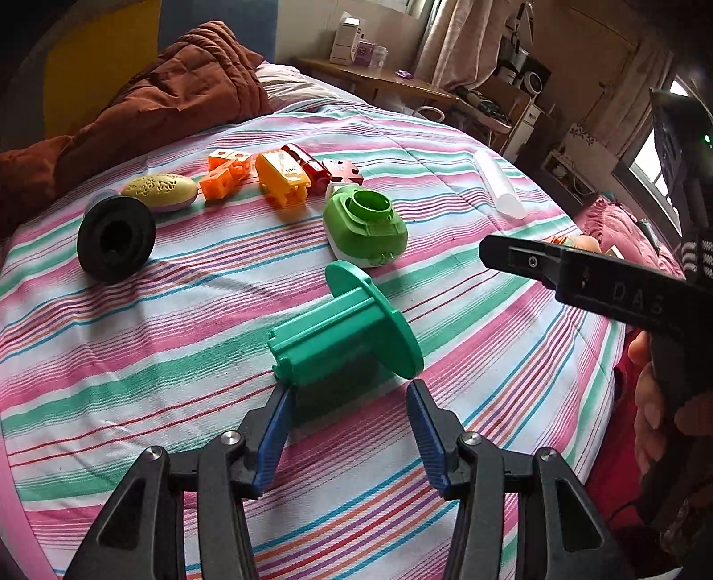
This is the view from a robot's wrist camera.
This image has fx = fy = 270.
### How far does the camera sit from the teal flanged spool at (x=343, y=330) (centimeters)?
Roughly 11.8 cm.

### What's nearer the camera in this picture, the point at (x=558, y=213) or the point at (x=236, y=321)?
The point at (x=236, y=321), by the look of it.

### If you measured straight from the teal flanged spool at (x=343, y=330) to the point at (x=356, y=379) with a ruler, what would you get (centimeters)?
It comes to 3.6 cm.

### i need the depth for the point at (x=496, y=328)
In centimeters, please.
It's roughly 18.3 cm from the lens.

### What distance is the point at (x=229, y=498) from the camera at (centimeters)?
5.2 cm from the camera.

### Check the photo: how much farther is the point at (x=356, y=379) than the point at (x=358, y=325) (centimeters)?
Close to 2.1 cm.

